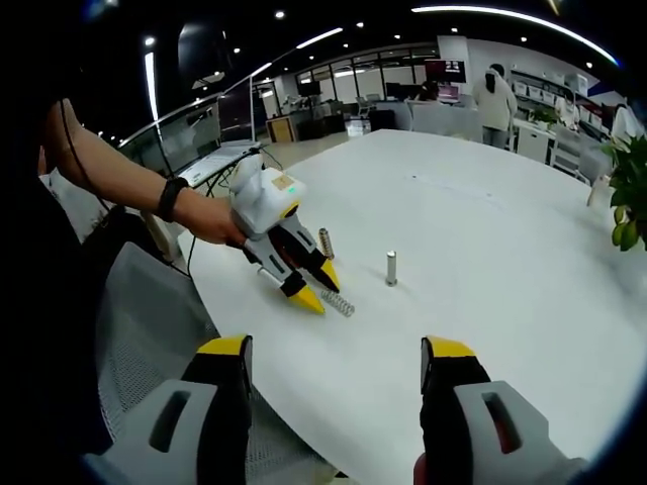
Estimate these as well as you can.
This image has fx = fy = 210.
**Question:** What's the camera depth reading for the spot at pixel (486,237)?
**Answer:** 32.0 cm

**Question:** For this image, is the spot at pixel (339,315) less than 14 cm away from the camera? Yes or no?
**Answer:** No

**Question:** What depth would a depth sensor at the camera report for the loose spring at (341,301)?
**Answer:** 28.6 cm

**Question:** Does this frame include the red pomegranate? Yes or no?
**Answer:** No

